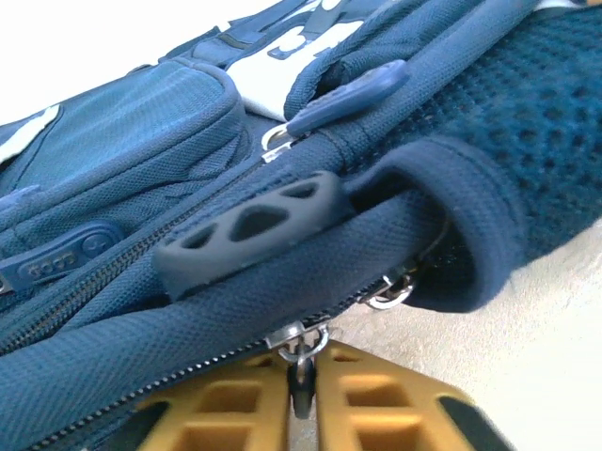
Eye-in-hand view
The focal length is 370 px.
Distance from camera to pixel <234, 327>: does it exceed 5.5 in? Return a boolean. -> false
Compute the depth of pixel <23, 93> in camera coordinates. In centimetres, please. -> Close to 41.2 cm.
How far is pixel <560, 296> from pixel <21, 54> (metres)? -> Approximately 0.518 m.
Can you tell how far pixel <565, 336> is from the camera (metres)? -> Roughly 0.162 m.
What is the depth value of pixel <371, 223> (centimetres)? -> It's about 6.9 cm away.
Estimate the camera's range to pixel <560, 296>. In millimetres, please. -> About 174 mm.
